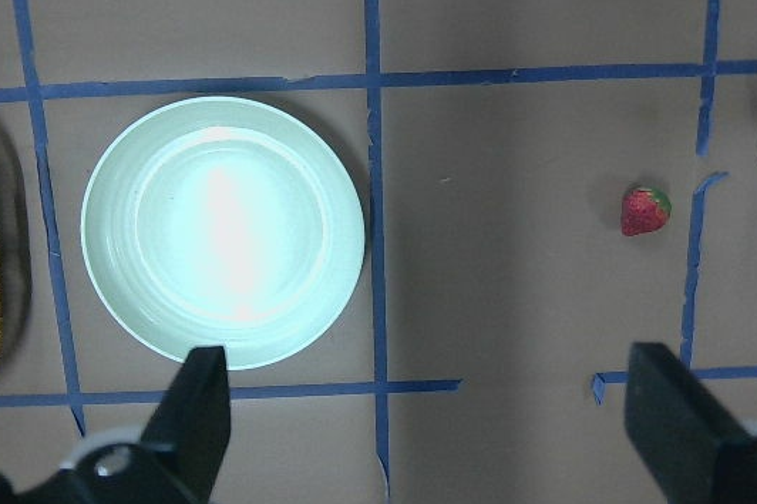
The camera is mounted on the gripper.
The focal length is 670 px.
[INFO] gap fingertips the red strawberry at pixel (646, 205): 353 mm
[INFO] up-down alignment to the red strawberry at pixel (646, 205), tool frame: down 28 mm
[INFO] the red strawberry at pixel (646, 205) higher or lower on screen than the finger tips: higher
